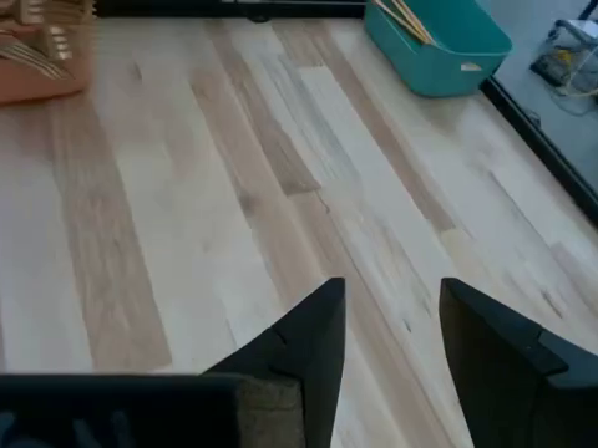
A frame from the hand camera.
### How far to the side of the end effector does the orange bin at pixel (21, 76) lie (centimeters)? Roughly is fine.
left: 29

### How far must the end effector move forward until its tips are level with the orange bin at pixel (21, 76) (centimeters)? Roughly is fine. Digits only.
26

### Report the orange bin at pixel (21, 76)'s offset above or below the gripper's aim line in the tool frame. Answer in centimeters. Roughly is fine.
up: 5

